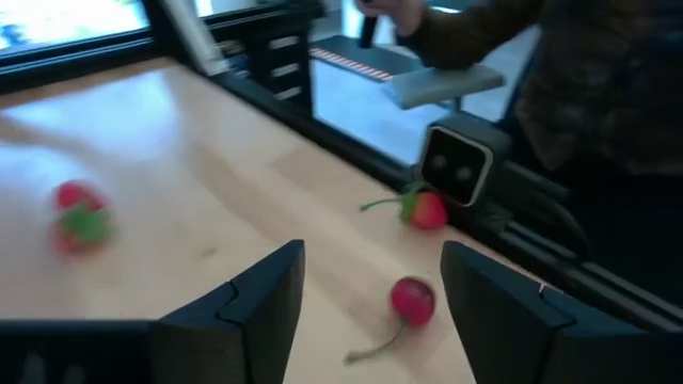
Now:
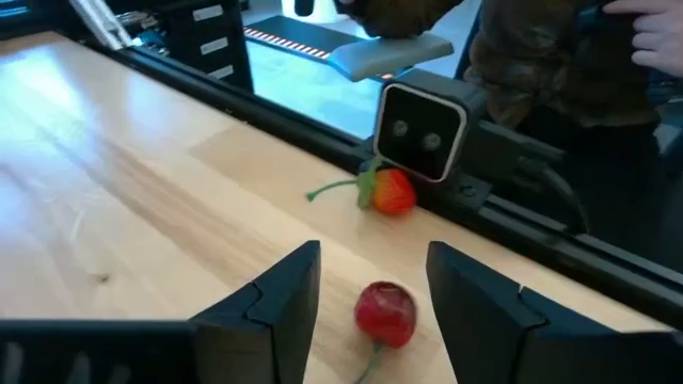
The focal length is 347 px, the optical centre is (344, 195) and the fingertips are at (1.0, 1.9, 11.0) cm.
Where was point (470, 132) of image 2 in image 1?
[495, 169]
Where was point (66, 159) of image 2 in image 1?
[178, 161]
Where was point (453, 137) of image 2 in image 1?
[479, 171]
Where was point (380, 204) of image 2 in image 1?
[417, 220]
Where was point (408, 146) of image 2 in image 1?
[445, 175]
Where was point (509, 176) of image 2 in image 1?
[526, 207]
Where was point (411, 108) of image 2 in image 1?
[450, 146]
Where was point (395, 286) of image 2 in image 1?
[421, 281]
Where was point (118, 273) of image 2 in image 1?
[221, 248]
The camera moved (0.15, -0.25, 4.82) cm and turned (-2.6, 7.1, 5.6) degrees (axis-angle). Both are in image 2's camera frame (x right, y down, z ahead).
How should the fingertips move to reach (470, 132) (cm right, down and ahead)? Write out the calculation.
Match in image 1: (495, 169)
Lens distortion: small
Corrected for the turn = (495, 169) rotated by (2.6, -7.1, -5.6) degrees = (443, 143)
Shift in x = 443 - 470 = -27 px
Pixels from centre = 443 - 344 = 99 px
Depth = (focal length * move right - pixels from centre * move ahead) / shift = (347 * 0.15 - 99 * 4.82) / (-27) = (52.05 - 477.18) / (-27) = -425.13 / (-27) = 15.7 cm
Right of the camera = (x - centre x) * depth / focal length = (470 - 344) * 15.7 / 347 = 5.7 cm
Down from the camera = (y - centre y) * depth / focal length = (132 - 195) * 15.7 / 347 = -2.9 cm
From the fingertips = (right, down, depth) - fingertips = (5.7, -2.9, 15.7) - (1.0, 1.9, 11.0) = (4.7, -4.8, 4.7) cm
Between the fingers? no
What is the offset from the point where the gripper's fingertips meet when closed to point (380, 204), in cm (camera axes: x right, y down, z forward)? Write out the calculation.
Match in image 1: (417, 220)
Lens distortion: small
Corrected for the turn = (417, 220) rotated by (2.6, -7.1, -5.6) degrees = (374, 199)
Shift in x = 374 - 380 = -6 px, too small to triangulate
Depth: about 17.2 cm
Right of the camera = (x - centre x) * depth / focal length = (380 - 344) * 17.2 / 347 = 1.8 cm
Down from the camera = (y - centre y) * depth / focal length = (204 - 195) * 17.2 / 347 = 0.4 cm
From the fingertips = (right, down, depth) - fingertips = (1.8, 0.4, 17.2) - (1.0, 1.9, 11.0) = (0.8, -1.5, 6.2) cm
Between the fingers? no
